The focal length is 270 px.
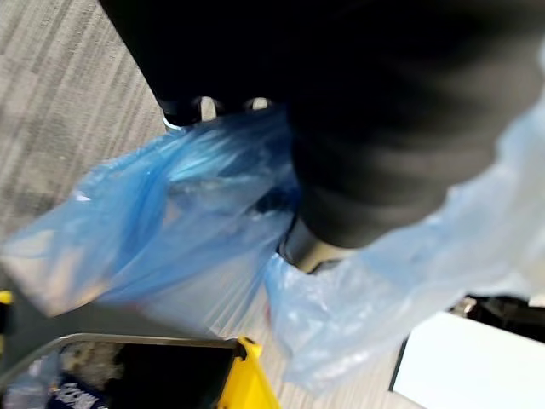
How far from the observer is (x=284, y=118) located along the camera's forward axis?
0.286 feet

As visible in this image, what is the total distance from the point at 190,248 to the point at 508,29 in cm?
12.4

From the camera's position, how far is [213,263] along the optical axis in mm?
134

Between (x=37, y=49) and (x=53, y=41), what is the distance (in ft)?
0.102

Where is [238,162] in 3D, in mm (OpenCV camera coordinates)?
(-15, -21, 97)

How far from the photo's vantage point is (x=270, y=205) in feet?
0.329

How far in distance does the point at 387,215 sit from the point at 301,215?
0.087 ft

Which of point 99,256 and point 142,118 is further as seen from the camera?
point 142,118

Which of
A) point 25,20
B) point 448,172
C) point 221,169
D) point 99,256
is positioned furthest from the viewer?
point 25,20

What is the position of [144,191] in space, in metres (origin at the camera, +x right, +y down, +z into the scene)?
(-0.053, -0.011, 0.106)

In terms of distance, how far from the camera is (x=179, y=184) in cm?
10.1

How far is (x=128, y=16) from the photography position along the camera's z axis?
0.067m

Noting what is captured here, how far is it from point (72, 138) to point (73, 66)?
13.0cm

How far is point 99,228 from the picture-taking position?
0.385ft

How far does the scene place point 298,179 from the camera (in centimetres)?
7.2

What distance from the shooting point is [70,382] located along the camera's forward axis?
17.80 inches

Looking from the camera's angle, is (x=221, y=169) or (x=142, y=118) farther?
(x=142, y=118)
